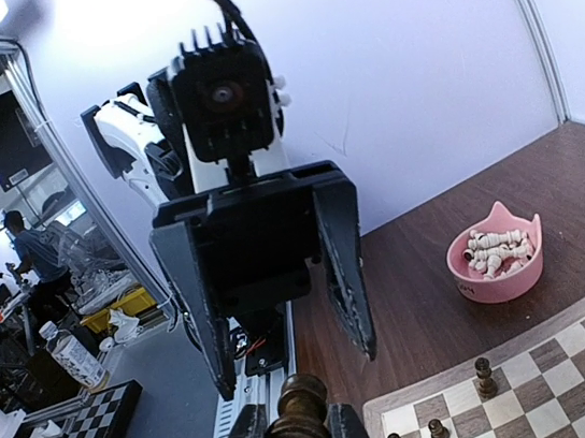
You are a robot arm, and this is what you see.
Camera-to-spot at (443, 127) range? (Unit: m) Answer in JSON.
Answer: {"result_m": 0.685}
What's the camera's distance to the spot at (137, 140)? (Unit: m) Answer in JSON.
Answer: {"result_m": 0.341}
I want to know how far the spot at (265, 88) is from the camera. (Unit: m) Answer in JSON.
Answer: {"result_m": 0.139}
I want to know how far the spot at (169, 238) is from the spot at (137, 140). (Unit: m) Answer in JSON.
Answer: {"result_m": 0.230}
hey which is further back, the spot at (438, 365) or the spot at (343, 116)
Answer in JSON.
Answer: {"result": "spot at (343, 116)"}
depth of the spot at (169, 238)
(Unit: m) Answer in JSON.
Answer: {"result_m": 0.156}
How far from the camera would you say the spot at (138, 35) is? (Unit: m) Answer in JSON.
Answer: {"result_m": 0.577}
